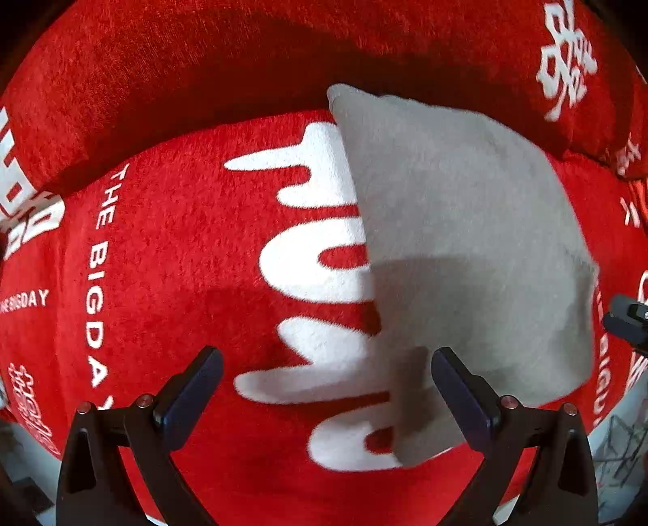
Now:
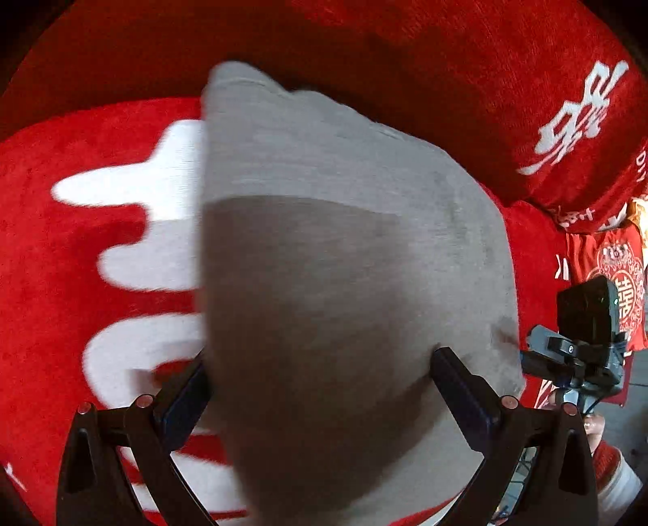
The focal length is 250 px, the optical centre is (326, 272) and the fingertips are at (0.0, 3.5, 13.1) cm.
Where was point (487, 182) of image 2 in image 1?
[532, 138]
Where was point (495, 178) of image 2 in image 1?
[536, 132]
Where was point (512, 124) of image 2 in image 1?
[515, 80]
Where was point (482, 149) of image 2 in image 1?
[510, 109]
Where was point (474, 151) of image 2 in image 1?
[505, 112]
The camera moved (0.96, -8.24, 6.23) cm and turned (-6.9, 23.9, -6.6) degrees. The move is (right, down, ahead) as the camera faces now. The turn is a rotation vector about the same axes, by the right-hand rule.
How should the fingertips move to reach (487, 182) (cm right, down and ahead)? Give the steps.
In image 1: (532, 138)
Lens distortion: too large to triangulate
Estimated depth ≈ 22.4 cm
Right of the camera ≈ 18.0 cm
Down from the camera ≈ -10.1 cm
Offset = (right, down, depth) - fingertips = (18.0, -10.1, 22.4) - (0.0, 3.5, 13.1) = (18.0, -13.6, 9.3) cm
Between the fingers? no
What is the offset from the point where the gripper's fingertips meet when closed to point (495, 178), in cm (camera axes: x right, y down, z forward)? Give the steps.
In image 1: (536, 132)
Lens distortion: too large to triangulate
Estimated depth ≈ 21.2 cm
Right of the camera ≈ 18.4 cm
Down from the camera ≈ -10.2 cm
Offset = (right, down, depth) - fingertips = (18.4, -10.2, 21.2) - (0.0, 3.5, 13.1) = (18.4, -13.7, 8.1) cm
Between the fingers? no
